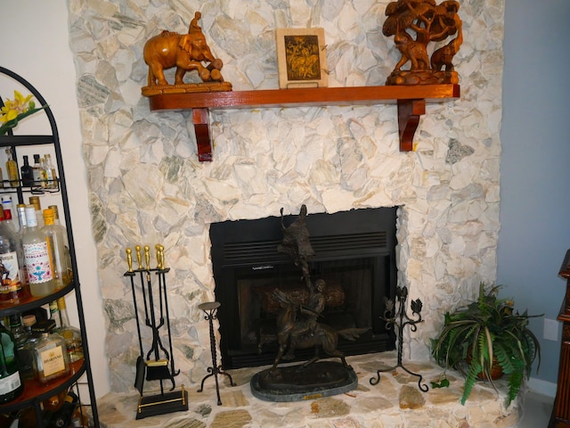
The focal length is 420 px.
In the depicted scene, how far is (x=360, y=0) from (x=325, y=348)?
168 centimetres

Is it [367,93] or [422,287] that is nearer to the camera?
[367,93]

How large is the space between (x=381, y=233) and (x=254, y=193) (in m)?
0.73

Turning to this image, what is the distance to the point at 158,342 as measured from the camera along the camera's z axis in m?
2.04

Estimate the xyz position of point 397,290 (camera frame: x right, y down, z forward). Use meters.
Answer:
(0.55, 0.37, 2.03)

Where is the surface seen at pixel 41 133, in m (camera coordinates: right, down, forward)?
(-1.06, -0.35, 1.81)

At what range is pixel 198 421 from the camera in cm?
188

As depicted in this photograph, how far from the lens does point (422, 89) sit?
186 cm

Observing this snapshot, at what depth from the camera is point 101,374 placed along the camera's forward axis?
2.06 meters

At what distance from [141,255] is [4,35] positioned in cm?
108

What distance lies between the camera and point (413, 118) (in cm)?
196

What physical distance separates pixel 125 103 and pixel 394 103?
129cm

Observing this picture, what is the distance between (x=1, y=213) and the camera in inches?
52.7

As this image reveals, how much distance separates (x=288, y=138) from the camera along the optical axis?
2.04 m

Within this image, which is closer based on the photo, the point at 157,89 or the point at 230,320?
the point at 157,89

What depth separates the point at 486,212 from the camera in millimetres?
2258

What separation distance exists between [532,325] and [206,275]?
5.85ft

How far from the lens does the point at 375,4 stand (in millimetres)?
1999

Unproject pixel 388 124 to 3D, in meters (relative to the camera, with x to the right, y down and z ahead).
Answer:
(0.53, -0.45, 2.11)

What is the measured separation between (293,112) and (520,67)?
119 cm
